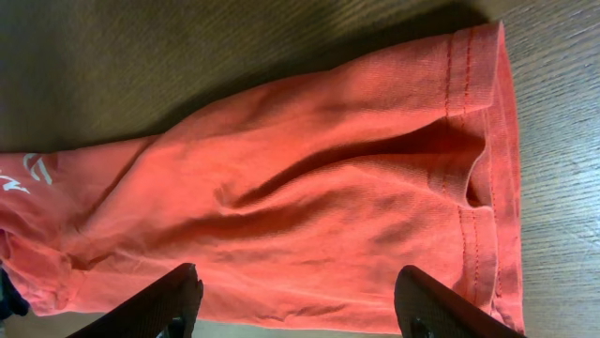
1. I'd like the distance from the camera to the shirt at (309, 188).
The shirt at (309, 188) sits 0.177 m from the camera.
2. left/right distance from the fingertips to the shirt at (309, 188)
The TCP must translate sideways to align with the shirt at (309, 188), by 0.007 m to the right.
